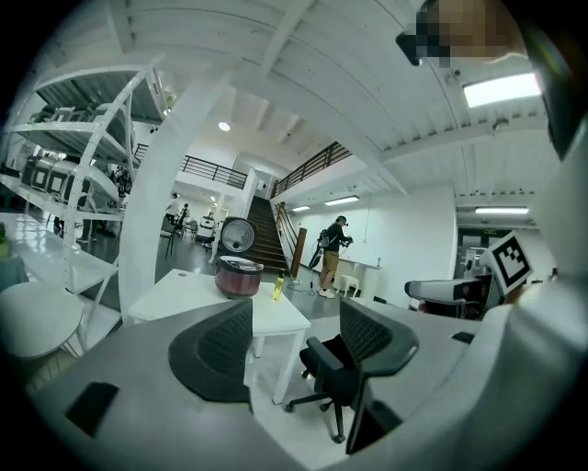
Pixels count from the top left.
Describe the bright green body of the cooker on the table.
The cooker's body isn't bright green; it is a dark reddish maroon.
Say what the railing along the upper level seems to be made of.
Metal, by the look of it
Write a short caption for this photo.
A wide-angle view from a gripper shows an open cooker on a white table in a bright, high-ceilinged workspace.
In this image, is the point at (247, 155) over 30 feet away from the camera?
No.
